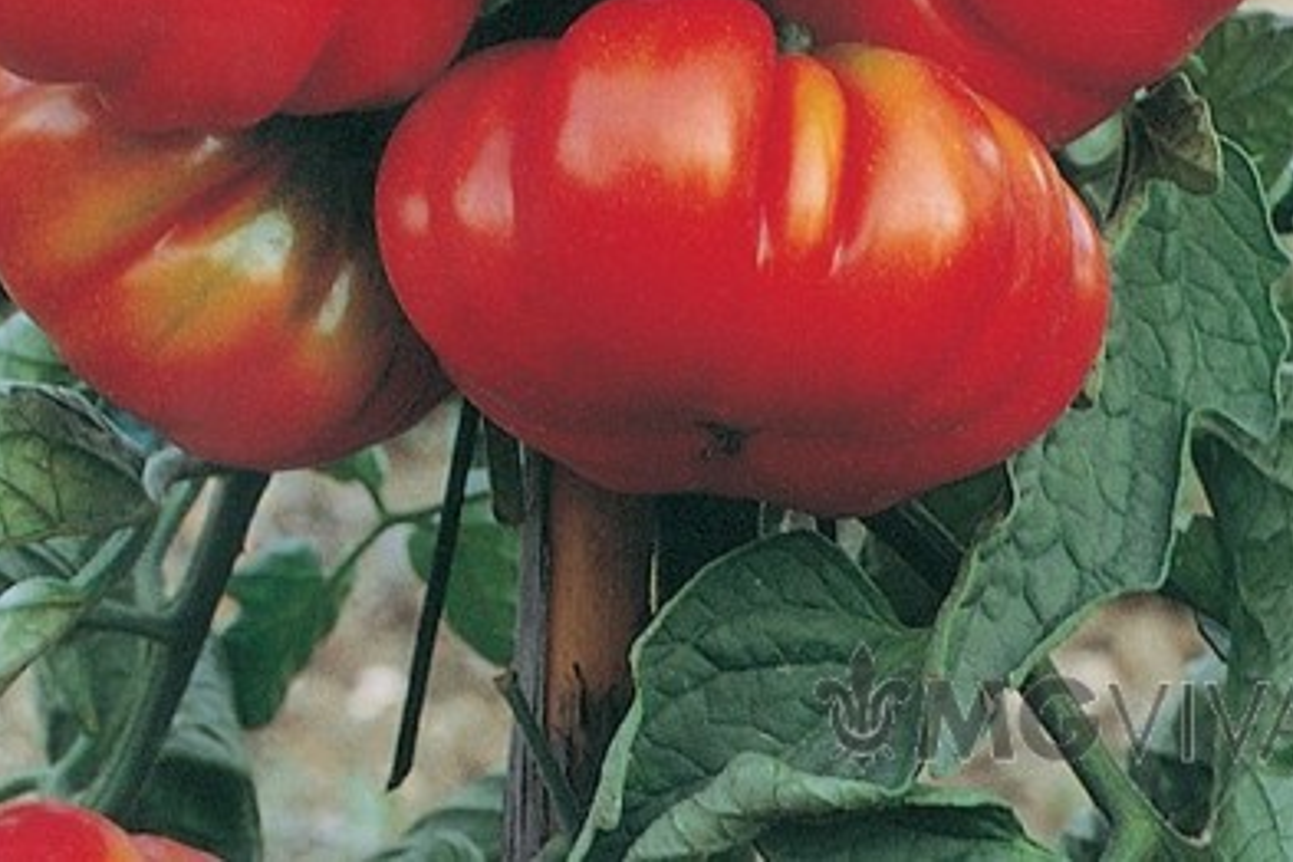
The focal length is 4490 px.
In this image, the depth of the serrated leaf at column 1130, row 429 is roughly 67 cm.
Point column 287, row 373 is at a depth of 66 cm.
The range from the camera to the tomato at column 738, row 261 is 60 cm.
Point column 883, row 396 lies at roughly 61 cm from the camera.
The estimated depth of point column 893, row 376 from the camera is 61 cm.
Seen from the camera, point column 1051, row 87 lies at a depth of 64 cm.
